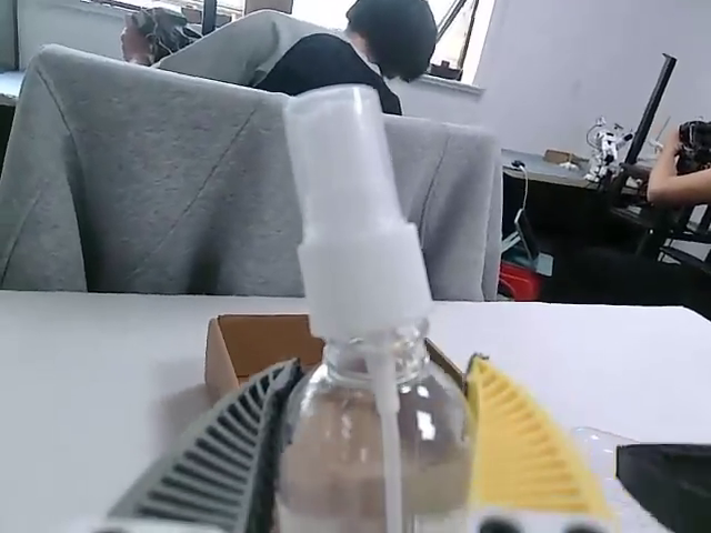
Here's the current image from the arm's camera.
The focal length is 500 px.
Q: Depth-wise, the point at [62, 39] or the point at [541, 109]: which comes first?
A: The point at [62, 39] is closer to the camera.
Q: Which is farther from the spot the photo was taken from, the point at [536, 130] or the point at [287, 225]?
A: The more distant is the point at [536, 130].
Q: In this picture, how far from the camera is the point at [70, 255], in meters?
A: Depth: 0.45 m.
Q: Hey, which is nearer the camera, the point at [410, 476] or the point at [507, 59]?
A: The point at [410, 476] is closer.
